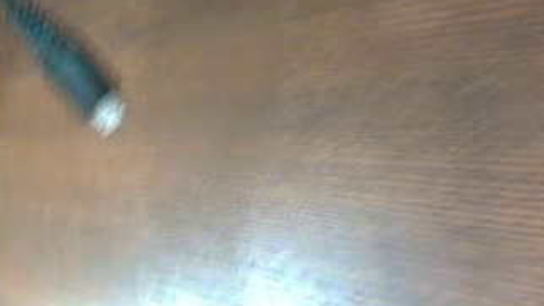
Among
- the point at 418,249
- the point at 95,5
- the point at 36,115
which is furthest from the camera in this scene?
the point at 36,115

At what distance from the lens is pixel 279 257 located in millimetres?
223

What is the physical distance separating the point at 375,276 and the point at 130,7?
181 mm

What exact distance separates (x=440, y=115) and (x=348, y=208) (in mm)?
45

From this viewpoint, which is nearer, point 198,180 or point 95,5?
point 198,180

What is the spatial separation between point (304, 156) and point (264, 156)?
0.067 ft

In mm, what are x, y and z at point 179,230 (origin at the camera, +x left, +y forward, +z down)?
(45, 263, 38)

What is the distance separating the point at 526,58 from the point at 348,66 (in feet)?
0.181

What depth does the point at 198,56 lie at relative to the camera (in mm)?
248

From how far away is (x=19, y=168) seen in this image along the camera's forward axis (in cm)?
38.4

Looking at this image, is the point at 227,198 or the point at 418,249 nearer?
the point at 418,249

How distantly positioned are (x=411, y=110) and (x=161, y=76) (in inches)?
5.09

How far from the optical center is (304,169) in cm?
21.2

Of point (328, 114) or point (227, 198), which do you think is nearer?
point (328, 114)

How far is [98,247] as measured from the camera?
314 millimetres

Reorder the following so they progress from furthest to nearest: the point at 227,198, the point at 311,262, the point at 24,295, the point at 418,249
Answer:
1. the point at 24,295
2. the point at 227,198
3. the point at 311,262
4. the point at 418,249

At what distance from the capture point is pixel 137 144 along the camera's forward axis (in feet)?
0.925

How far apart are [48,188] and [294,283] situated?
0.693 ft

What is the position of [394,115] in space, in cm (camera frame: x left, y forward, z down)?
(-3.8, 18.8, -1.2)

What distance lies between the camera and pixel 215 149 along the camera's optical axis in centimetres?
24.4

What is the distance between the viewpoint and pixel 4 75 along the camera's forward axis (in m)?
0.395

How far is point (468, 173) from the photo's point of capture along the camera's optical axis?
0.174 meters

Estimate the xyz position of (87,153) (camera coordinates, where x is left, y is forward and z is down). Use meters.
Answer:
(0.111, 0.317, 0.000)
